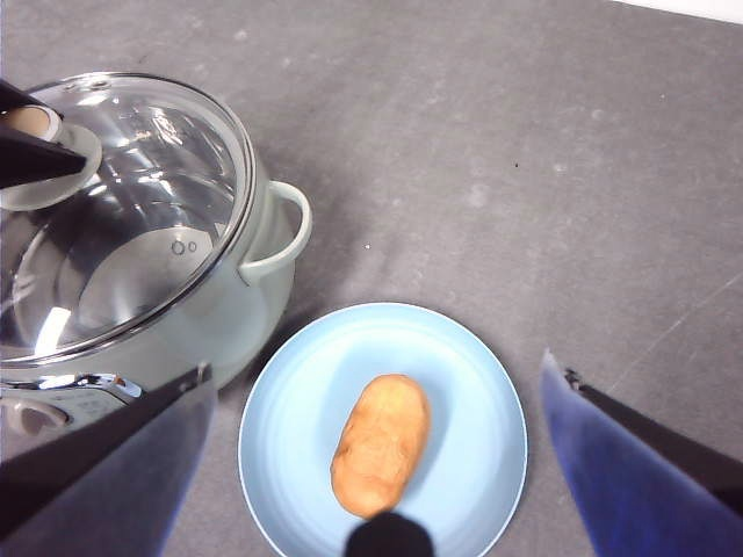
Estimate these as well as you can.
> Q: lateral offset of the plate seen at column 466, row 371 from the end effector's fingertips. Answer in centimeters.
About 6.6 centimeters to the right, I think.
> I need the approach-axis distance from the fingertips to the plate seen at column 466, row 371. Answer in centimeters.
About 23.0 centimeters along the axis.
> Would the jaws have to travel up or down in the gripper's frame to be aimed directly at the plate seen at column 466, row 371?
Go down.
